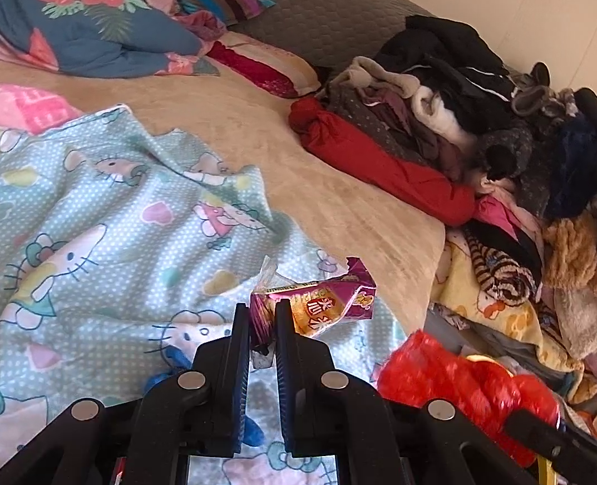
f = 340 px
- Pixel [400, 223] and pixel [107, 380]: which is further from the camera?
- That would be pixel [400, 223].
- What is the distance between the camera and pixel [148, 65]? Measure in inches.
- It's roughly 27 inches from the lens.
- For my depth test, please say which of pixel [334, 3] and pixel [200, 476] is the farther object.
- Pixel [334, 3] is further.
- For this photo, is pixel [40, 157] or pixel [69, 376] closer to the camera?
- Pixel [69, 376] is nearer.
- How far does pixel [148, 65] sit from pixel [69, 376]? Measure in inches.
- That's roughly 30 inches.
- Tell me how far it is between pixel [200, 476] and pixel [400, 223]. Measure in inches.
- Roughly 24 inches in a straight line.
